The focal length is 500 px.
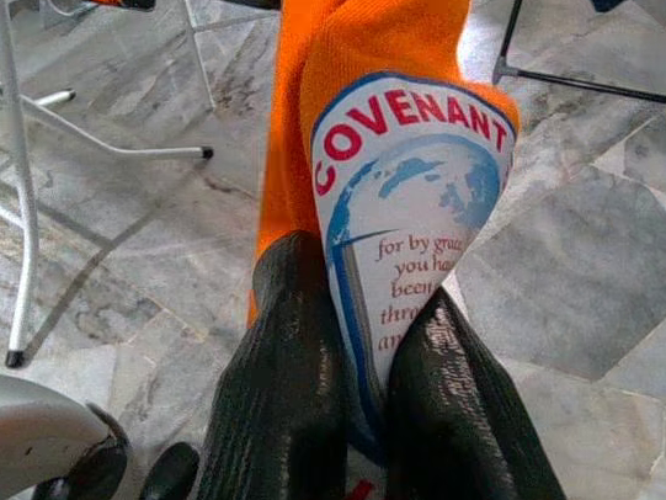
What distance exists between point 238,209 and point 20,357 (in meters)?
0.483

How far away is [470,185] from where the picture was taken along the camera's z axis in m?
0.067

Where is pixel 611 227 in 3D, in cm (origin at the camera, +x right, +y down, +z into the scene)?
(54.1, -4.5, 100.1)

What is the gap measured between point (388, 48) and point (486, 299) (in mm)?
884

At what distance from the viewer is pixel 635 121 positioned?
1.168 metres

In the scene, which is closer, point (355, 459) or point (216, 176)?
point (355, 459)

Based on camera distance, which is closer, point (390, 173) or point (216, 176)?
point (390, 173)

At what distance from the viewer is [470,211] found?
2.64 inches

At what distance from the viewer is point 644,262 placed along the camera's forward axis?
95.1 centimetres

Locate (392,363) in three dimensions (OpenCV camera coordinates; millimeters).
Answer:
(7, 15, 65)

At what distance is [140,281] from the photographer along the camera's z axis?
0.954m

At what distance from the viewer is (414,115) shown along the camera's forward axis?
67 millimetres

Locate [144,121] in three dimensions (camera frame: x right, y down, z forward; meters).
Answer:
(-0.473, -0.322, 1.230)

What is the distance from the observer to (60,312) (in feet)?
3.028

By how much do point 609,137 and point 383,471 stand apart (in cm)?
126.6

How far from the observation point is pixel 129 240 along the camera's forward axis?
3.326ft

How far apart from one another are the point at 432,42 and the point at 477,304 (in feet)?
2.847

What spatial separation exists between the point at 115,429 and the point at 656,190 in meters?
1.085

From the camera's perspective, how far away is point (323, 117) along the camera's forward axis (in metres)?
0.072

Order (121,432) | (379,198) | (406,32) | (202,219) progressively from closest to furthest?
1. (379,198)
2. (406,32)
3. (121,432)
4. (202,219)

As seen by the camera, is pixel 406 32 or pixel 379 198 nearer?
pixel 379 198

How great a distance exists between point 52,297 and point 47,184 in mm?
326

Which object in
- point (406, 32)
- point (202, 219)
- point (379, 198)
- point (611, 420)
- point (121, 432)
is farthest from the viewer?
point (202, 219)
